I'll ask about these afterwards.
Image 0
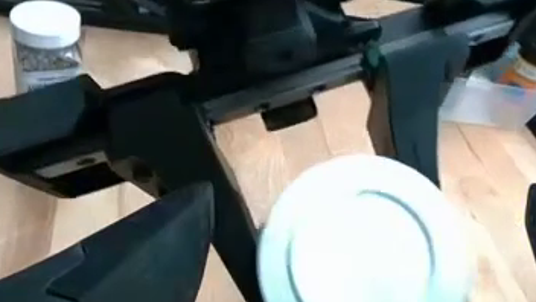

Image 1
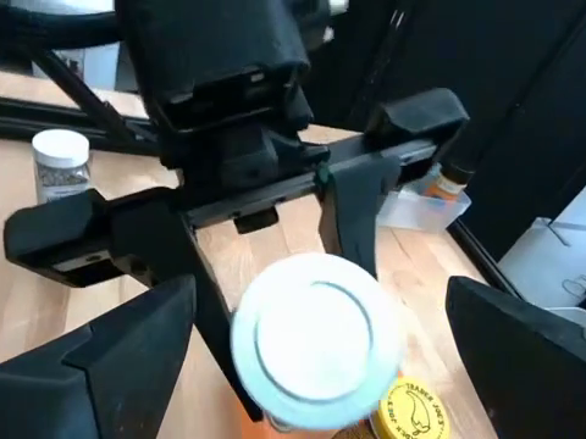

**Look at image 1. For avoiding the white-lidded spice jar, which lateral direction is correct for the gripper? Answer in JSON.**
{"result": "right"}

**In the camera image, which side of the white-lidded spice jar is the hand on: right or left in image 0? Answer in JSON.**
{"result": "right"}

